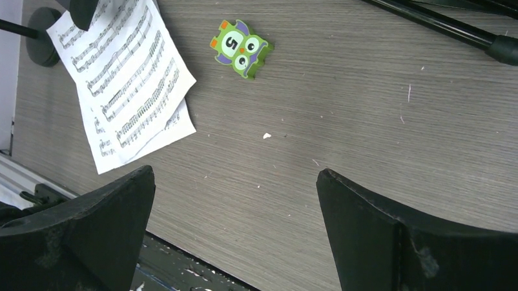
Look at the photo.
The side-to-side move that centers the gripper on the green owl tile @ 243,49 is 0.6 centimeters to the right.
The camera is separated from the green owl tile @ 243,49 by 32.4 centimeters.
